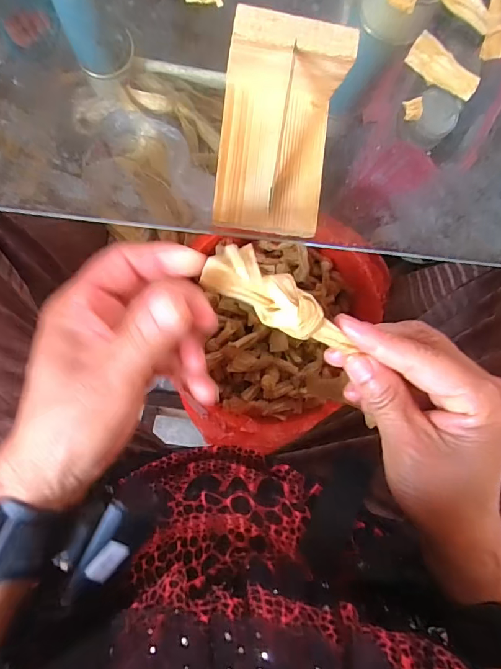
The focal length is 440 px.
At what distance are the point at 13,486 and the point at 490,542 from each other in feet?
0.757

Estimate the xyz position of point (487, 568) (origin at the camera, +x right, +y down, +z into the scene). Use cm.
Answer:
(11.6, 11.4, 21.7)

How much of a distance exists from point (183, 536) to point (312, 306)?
0.591 feet

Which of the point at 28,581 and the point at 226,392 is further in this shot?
the point at 226,392

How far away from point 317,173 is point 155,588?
273 millimetres

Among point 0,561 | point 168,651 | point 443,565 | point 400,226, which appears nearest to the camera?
point 168,651

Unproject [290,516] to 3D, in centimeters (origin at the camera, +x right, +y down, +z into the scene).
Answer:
(2.9, 13.2, 32.2)

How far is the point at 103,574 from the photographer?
241 millimetres

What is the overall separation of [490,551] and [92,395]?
0.206m

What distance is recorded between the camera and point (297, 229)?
31.3 centimetres

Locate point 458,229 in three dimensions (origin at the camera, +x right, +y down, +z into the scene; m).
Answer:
(0.159, -0.080, 0.338)

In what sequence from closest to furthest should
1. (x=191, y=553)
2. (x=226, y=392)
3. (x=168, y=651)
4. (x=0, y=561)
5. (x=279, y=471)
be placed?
(x=168, y=651), (x=0, y=561), (x=191, y=553), (x=279, y=471), (x=226, y=392)

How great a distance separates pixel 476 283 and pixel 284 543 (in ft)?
0.871

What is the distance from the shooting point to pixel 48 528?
0.221 meters

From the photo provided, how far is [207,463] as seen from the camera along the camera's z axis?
389 mm

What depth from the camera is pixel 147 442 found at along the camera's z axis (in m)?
0.401

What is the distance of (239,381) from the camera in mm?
557

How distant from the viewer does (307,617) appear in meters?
0.215

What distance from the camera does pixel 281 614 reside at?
0.683 ft

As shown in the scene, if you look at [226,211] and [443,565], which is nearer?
[443,565]

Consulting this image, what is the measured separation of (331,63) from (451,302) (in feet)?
0.765

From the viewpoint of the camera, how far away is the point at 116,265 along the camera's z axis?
0.233m

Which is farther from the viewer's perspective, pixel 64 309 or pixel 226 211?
pixel 226 211
